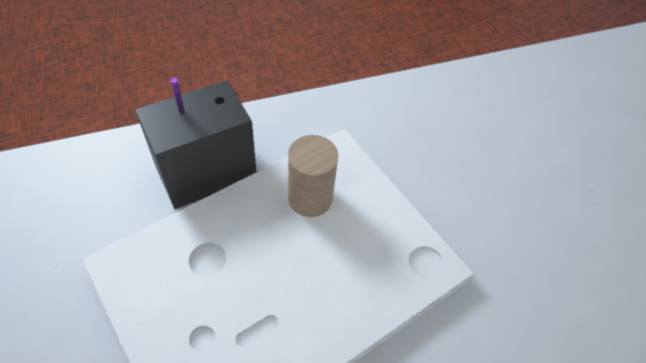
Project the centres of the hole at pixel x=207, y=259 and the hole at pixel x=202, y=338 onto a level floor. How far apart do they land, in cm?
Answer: About 5.4 cm
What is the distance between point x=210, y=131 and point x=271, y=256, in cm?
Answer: About 9.5 cm
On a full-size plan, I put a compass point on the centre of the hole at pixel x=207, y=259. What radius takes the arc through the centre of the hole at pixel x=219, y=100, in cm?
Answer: About 9.7 cm
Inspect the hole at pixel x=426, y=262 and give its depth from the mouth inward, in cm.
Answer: About 0.4 cm
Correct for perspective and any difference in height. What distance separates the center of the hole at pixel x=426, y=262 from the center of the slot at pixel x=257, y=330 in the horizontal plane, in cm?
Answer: About 12.5 cm
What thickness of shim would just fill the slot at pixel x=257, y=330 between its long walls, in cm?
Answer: About 1.0 cm
